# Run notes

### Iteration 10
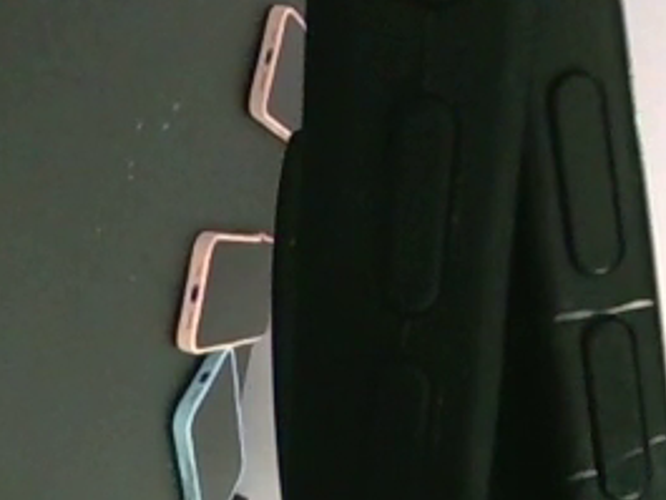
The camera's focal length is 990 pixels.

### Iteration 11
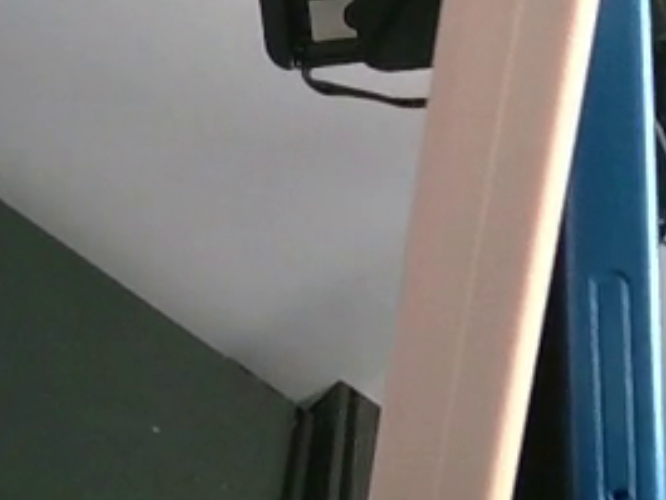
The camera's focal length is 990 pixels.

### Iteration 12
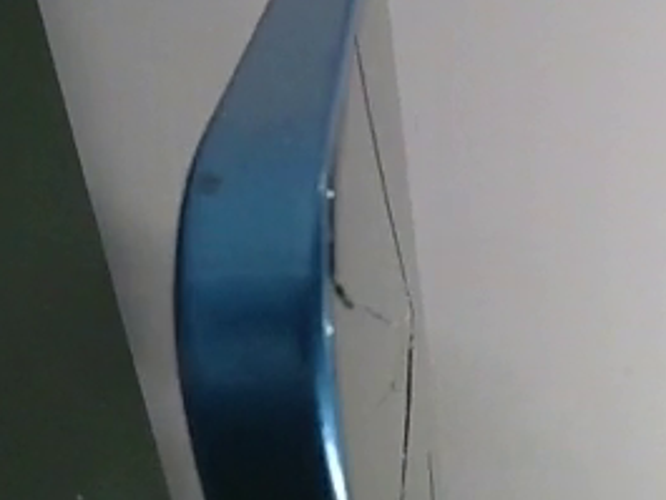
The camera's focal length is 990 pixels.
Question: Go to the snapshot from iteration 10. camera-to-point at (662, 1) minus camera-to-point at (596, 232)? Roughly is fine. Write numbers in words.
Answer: twenty-seven inches

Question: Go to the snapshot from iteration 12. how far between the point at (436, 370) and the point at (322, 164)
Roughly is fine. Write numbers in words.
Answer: twenty-eight inches

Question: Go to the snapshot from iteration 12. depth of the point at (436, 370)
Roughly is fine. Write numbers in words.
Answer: thirty inches

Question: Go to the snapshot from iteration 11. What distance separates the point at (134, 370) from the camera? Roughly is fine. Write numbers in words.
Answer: twenty-six inches

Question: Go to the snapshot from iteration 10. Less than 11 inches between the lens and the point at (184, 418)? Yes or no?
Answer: no

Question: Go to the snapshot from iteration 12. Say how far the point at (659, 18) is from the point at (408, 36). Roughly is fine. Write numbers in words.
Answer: seven inches

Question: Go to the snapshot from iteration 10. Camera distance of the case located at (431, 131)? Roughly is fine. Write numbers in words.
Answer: two inches

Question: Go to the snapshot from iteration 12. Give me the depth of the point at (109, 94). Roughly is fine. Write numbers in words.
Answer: thirty inches

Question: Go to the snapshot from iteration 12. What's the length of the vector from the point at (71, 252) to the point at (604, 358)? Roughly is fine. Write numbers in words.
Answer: fifteen inches

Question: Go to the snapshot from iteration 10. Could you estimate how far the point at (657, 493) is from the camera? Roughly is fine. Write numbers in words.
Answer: two inches

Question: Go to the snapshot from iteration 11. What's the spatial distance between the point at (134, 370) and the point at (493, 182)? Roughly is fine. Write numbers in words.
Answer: twenty-four inches

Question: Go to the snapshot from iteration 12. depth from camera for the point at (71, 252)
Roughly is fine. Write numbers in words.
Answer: twenty-seven inches

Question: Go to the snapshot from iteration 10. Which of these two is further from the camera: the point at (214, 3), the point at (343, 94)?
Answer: the point at (214, 3)

